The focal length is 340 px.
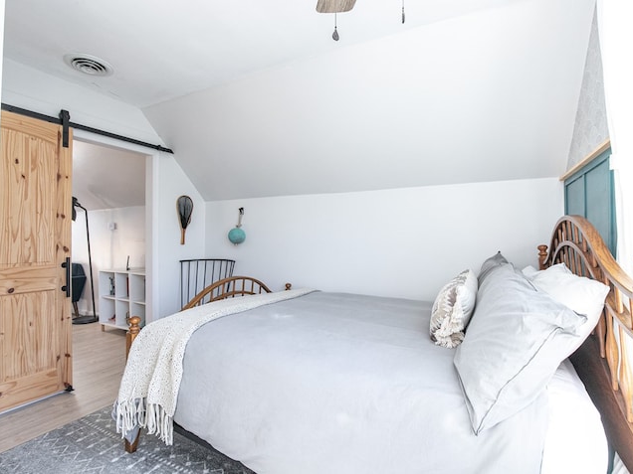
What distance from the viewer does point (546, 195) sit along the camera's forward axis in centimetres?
253

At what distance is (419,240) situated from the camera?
2.92m

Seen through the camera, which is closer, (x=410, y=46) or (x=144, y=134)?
(x=410, y=46)

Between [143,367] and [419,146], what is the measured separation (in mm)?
2383

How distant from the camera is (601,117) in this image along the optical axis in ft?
5.60

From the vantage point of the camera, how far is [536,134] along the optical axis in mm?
2329

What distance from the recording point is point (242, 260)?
3.95 metres

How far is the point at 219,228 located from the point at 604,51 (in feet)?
12.1

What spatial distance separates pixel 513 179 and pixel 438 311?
154cm

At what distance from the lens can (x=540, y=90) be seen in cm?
211

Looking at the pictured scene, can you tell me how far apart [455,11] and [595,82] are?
2.73 feet

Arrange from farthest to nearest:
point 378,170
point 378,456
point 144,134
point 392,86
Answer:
point 144,134
point 378,170
point 392,86
point 378,456

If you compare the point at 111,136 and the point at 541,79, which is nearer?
the point at 541,79

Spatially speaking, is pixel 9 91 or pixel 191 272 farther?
pixel 191 272

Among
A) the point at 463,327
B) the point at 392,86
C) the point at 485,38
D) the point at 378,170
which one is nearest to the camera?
the point at 463,327

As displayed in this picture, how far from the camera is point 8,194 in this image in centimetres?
234

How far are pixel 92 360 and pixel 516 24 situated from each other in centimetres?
433

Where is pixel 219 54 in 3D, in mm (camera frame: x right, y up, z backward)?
(-674, 1274, -2365)

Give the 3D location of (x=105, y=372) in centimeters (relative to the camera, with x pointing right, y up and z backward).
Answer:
(-189, -121, -305)

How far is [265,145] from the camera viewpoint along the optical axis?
10.5ft

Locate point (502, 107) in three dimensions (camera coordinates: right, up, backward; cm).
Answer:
(124, 86, -226)

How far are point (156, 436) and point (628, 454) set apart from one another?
2.18 metres

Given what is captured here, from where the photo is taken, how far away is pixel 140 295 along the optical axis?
419 centimetres
